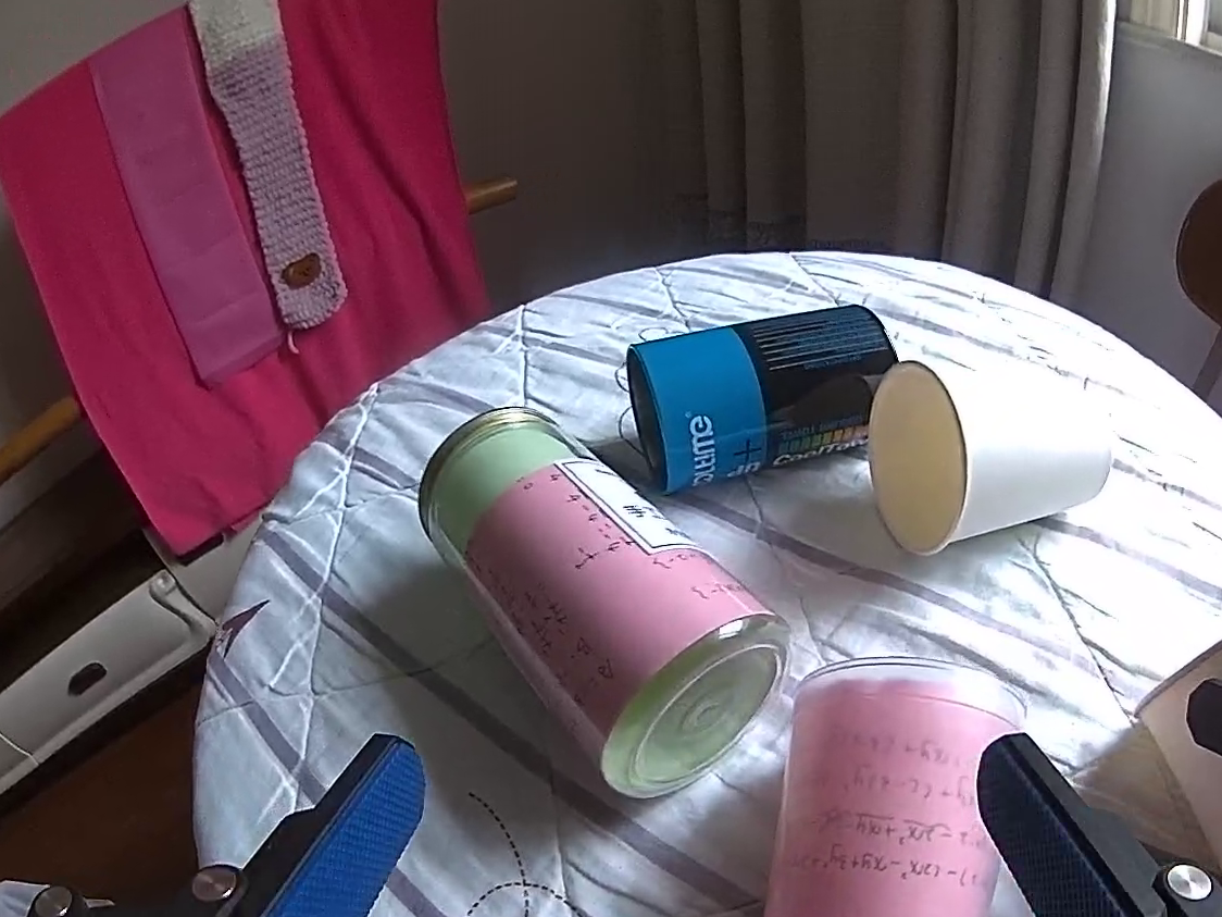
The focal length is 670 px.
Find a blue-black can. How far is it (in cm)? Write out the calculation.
Location: (744, 397)
Edge pixels: (750, 321), (781, 464)
Span in the image = sqrt((781 - 750)^2 + (464 - 321)^2) = 146 px
True span: about 6.0 cm
Depth = focal length * true span / span in the image = 670 * 6.0 / 146 = 27.5 cm
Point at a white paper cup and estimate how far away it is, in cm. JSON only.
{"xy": [968, 451], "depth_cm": 20.7}
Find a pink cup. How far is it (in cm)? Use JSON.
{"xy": [883, 858], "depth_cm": 12.9}
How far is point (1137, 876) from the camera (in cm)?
6.4
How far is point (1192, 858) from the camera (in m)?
0.155
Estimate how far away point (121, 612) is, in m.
0.845
